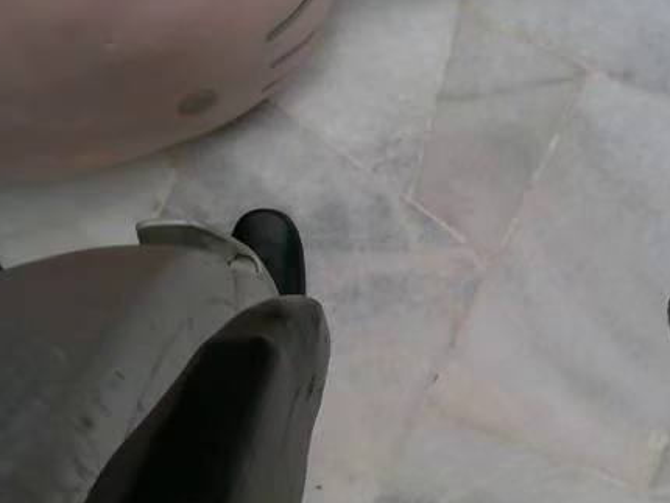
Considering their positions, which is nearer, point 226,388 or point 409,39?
point 226,388

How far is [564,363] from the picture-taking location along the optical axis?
24.26 inches

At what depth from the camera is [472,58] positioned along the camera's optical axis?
58.1cm

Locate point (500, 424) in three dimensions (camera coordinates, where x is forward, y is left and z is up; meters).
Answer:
(0.623, -0.169, -0.176)

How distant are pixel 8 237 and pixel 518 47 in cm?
49.7

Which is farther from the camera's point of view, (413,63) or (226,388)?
(413,63)

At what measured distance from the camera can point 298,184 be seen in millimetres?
594

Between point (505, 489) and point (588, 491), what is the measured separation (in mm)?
90

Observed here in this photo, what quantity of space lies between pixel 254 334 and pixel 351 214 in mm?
526

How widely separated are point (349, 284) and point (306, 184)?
10.2 cm

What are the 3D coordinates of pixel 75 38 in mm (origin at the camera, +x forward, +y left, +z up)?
(367, 140, 116)

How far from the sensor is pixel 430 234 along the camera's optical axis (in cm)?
60.0

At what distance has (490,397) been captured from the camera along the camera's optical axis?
62.0 cm

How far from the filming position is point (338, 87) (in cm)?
58.3

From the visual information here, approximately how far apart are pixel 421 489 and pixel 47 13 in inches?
20.53

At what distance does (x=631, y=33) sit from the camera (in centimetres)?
57.9

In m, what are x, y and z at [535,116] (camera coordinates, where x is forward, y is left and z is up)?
(0.587, -0.189, 0.128)

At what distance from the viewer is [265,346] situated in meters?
0.071

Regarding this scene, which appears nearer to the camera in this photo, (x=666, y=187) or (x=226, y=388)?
(x=226, y=388)

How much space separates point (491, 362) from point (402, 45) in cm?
31.3

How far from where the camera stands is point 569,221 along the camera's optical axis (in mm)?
599
